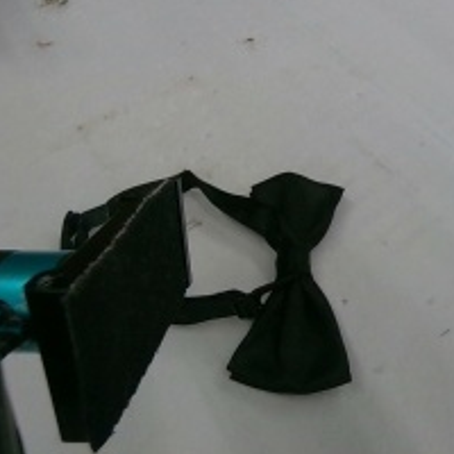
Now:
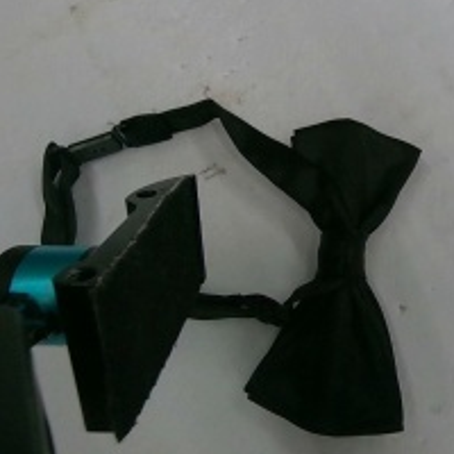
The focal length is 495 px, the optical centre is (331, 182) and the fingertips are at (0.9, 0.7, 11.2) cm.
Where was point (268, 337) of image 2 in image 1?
[245, 330]
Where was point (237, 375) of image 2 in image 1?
[219, 365]
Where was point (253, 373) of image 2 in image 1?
[232, 355]
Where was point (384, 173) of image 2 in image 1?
[319, 205]
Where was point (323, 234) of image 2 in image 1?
[277, 252]
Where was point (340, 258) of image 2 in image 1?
[291, 261]
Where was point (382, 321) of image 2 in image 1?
[328, 306]
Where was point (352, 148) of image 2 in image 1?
[294, 192]
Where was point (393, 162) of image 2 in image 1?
[325, 198]
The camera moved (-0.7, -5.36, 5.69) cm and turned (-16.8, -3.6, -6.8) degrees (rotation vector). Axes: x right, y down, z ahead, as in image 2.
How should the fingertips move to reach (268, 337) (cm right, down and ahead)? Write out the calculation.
In image 1: (245, 330)
Lens distortion: small
With the camera's turn undone = (245, 330) rotated by (16.8, 3.6, 6.8) degrees = (272, 172)
Disparity in y = 172 − 337 = -165 px
Pixels from centre = 172 − 182 = -10 px
Depth = (focal length × move down − pixels from centre × move ahead) / disparity = (495 × (-5.36) − (-10) × 5.69) / (-165) = (-2653.2 − (-56.9)) / (-165) = -2596.3 / (-165) = 15.7 cm
Right of the camera = (x − centre x) × depth / focal length = (268 − 331) × 15.7 / 495 = -2.0 cm
Down from the camera = (y − centre y) × depth / focal length = (337 − 182) × 15.7 / 495 = 4.9 cm
From the fingertips = (right, down, depth) − fingertips = (-2.0, 4.9, 15.7) − (0.9, 0.7, 11.2) = (-2.9, 4.2, 4.5) cm
Between the fingers? no
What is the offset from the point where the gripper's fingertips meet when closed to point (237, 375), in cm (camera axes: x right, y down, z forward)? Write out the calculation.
In image 1: (219, 365)
Lens distortion: small
With the camera's turn undone = (219, 365) rotated by (16.8, 3.6, 6.8) degrees = (246, 200)
Disparity in y = 200 − 375 = -175 px
Pixels from centre = 200 − 182 = 18 px
Depth = (focal length × move down − pixels from centre × move ahead) / disparity = (495 × (-5.36) − 18 × 5.69) / (-175) = (-2653.2 − 102.42) / (-175) = -2755.62 / (-175) = 15.7 cm
Right of the camera = (x − centre x) × depth / focal length = (237 − 331) × 15.7 / 495 = -3.0 cm
Down from the camera = (y − centre y) × depth / focal length = (375 − 182) × 15.7 / 495 = 6.1 cm
From the fingertips = (right, down, depth) − fingertips = (-3.0, 6.1, 15.7) − (0.9, 0.7, 11.2) = (-3.9, 5.4, 4.5) cm
Between the fingers? no
